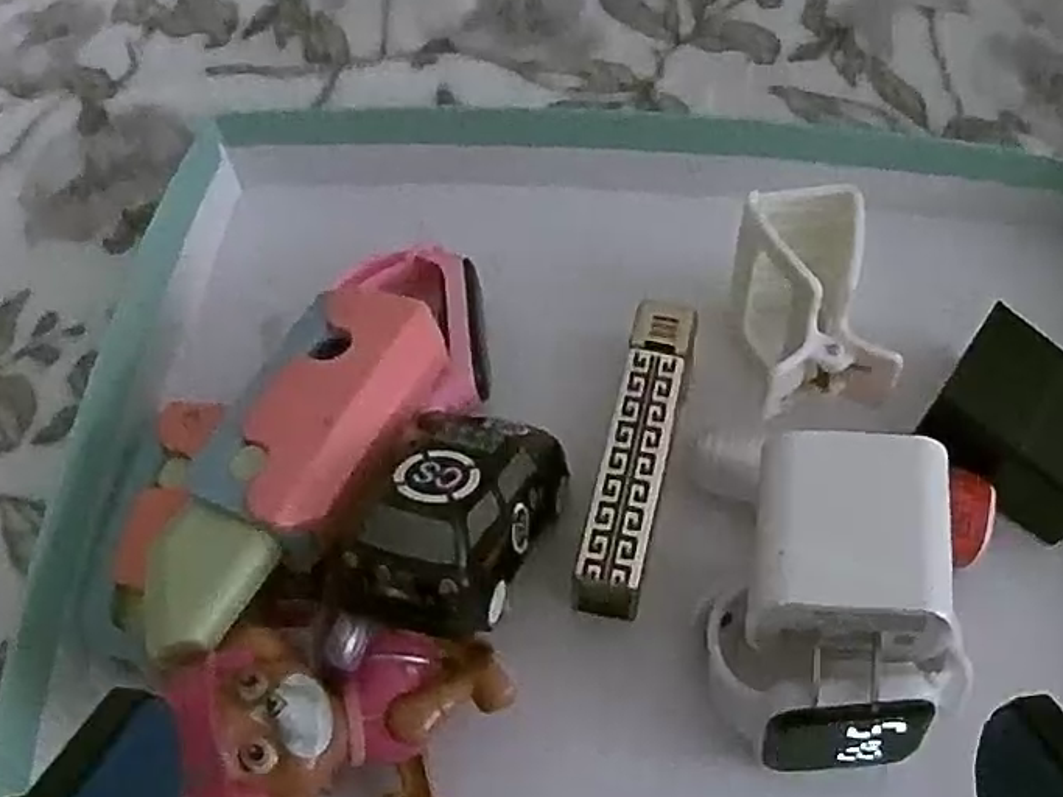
Carrying the black toy car to the white clip means a horizontal move to the right in the frame.
In image terms, the vertical direction the white clip must move to reach the black toy car is down.
